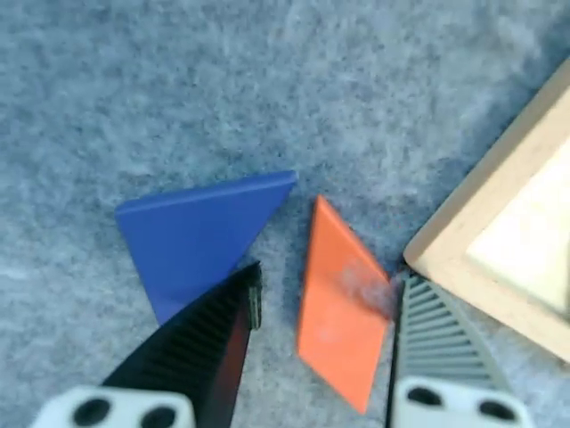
<question>Please compute the straight-line distance between the blue triangle at (191, 235) and the orange parallelogram at (338, 316).</question>
<answer>48mm.</answer>
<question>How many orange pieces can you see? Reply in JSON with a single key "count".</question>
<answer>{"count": 1}</answer>
<question>Checking: how far is the blue triangle at (191, 235) from my camera right now?</question>
<answer>109mm.</answer>
<question>How far is the spot at (354, 113) from the spot at (484, 315)?</question>
<answer>74mm.</answer>
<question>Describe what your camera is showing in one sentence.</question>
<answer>Two gripper fingers are positioned over a mottled blue-grey surface, with an orange parallelogram between them, a dark blue triangle to the left and the corner of a light wooden frame or tray at the right.</answer>
